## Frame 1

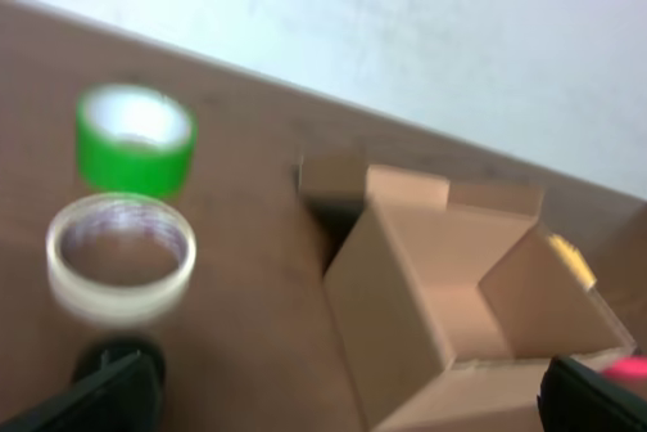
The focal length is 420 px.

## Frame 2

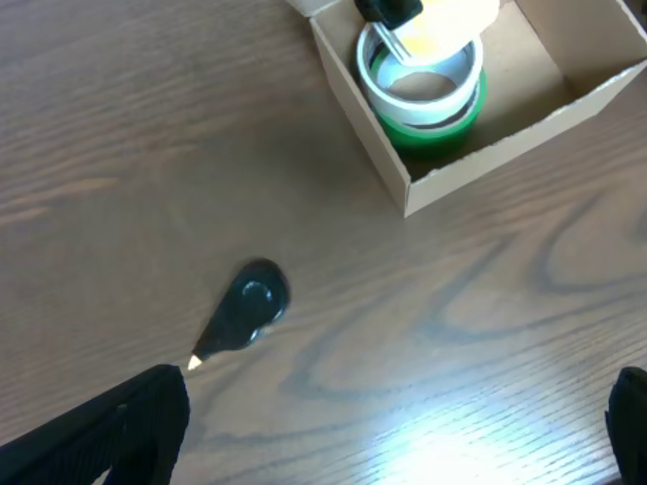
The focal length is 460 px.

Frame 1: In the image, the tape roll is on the left.
